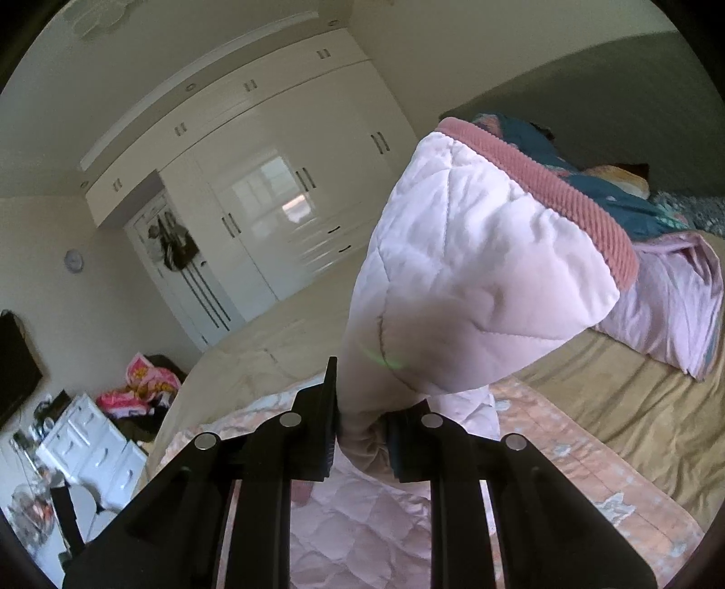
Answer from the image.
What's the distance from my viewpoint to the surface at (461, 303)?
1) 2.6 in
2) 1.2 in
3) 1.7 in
1
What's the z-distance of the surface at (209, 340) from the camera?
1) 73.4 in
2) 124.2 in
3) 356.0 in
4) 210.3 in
2
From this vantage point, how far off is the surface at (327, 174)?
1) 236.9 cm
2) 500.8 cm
1
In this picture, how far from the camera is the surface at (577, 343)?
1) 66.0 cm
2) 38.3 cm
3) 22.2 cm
2
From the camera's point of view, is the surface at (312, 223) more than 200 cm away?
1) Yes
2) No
1
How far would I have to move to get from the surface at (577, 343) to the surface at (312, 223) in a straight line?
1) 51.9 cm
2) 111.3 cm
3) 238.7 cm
3
